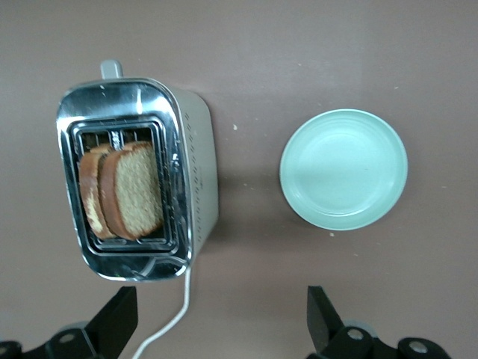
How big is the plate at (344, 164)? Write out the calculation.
Actual size ≈ 20.0 cm
Opposite edges: (280, 169), (407, 169)
Apparent size = 407 − 280 = 127 px
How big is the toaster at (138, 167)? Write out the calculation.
Actual size ≈ 24.4 cm
Opposite edges: (128, 78), (152, 280)
Apparent size = √((152 − 128)² + (280 − 78)²) = 203 px
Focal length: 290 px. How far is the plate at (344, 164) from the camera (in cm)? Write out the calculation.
Distance from the camera = focal length × actual size / apparent size = 290 × 20.0 / 127 = 45.7 cm
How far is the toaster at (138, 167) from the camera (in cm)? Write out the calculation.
Distance from the camera = focal length × actual size / apparent size = 290 × 24.4 / 203 = 34.9 cm
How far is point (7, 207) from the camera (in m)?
0.575
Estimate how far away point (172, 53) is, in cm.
47.8
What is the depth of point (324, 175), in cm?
48.7
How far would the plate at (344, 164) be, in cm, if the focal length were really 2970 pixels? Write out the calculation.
Distance from the camera = focal length × actual size / apparent size = 2970 × 20.0 / 127 = 467.7 cm
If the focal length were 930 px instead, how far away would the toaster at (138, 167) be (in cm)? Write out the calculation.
Distance from the camera = focal length × actual size / apparent size = 930 × 24.4 / 203 = 111.8 cm
